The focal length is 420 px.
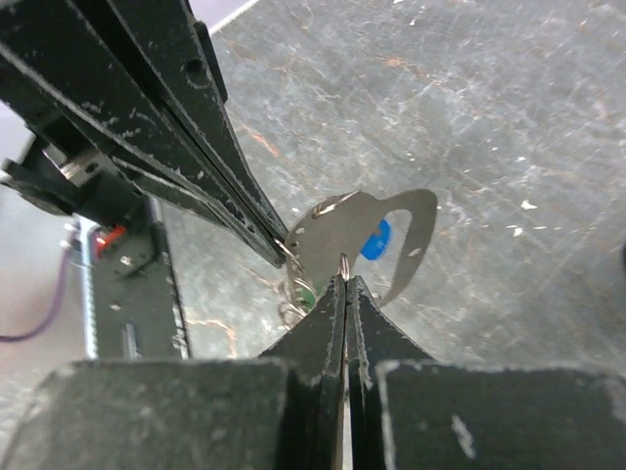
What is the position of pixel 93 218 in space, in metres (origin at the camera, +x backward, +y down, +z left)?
(-0.527, -0.019, 0.260)

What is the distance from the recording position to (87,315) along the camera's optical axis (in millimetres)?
530

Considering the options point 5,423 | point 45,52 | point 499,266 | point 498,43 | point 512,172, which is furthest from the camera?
point 5,423

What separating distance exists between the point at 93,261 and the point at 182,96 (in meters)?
0.488

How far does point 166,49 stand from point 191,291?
1.213 ft

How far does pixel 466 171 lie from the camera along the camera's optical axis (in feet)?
1.241

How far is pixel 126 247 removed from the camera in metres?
0.534

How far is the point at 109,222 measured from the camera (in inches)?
21.13

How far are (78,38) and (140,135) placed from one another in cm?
3.1

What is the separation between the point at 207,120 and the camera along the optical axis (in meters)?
0.149

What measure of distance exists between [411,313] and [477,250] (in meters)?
0.078

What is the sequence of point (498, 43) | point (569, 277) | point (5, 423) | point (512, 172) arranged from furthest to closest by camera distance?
point (5, 423) > point (498, 43) > point (512, 172) > point (569, 277)

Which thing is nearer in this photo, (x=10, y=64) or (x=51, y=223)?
(x=10, y=64)

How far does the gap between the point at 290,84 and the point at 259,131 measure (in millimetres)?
71

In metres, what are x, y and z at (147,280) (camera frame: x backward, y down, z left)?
(-0.506, 0.053, 0.190)

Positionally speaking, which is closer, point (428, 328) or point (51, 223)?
point (428, 328)

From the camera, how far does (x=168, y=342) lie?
1.508 ft

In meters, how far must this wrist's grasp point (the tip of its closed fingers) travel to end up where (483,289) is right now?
0.224

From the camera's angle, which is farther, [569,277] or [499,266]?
[499,266]

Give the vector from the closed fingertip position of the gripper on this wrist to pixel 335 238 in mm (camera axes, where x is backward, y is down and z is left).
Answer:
(-31, -16, 2)

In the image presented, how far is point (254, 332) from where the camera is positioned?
417 mm

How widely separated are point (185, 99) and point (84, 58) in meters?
0.030

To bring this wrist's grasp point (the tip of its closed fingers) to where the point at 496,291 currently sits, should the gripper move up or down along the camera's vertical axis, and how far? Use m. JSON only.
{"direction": "down", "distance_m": 0.028}

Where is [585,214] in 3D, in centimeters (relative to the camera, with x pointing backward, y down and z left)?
(-31.7, -1.6, -21.7)

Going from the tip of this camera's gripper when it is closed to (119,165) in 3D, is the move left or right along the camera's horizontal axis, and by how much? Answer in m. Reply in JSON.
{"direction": "left", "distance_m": 0.092}

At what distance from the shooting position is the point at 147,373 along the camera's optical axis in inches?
1.37

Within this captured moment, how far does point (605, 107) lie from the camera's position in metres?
0.340
